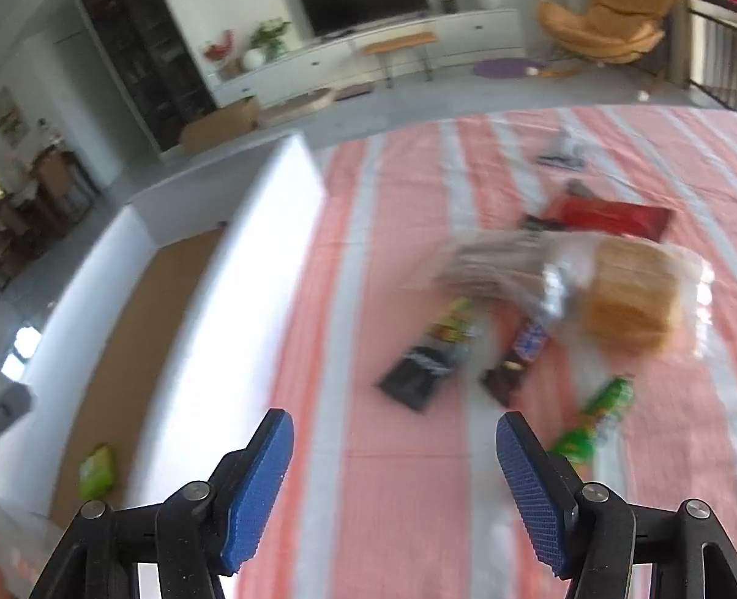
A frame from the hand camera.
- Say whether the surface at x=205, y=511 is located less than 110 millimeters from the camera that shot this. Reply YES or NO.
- YES
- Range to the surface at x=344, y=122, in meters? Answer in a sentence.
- The surface at x=344, y=122 sits 2.073 meters from the camera.
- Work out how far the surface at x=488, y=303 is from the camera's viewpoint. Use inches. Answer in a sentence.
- In camera coordinates, the surface at x=488, y=303 has a depth of 10.8 inches.
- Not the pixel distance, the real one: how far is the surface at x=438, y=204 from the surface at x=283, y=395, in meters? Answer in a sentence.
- Going straight from the surface at x=438, y=204 to the surface at x=283, y=395 covers 0.252 meters.
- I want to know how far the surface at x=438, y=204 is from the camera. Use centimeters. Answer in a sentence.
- Seen from the camera, the surface at x=438, y=204 lies at a depth of 39.6 centimeters.
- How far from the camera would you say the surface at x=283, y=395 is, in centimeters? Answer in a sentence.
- Looking through the camera, the surface at x=283, y=395 is about 29.3 centimeters away.
